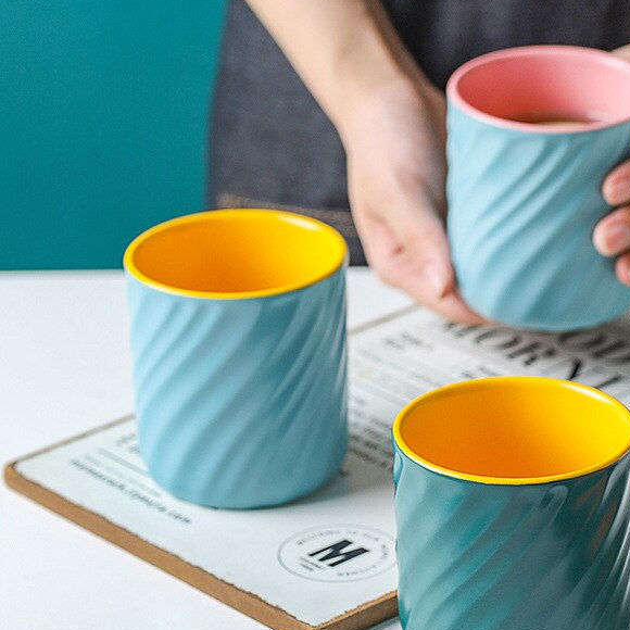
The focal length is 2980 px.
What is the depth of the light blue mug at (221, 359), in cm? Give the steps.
Opposite edges: (234, 209), (234, 509)
Physical span ~ 10.9 cm
Span in pixels = 509 - 209 = 300 px
Depth = focal length * physical span / span in pixels = 2980 * 10.9 / 300 = 108.3 cm
